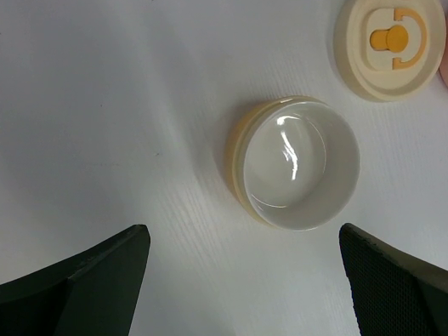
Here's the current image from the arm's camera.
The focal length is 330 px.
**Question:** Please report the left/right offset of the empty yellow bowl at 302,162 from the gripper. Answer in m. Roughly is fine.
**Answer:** right: 0.06

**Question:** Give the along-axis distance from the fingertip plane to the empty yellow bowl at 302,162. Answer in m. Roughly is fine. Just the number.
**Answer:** 0.15

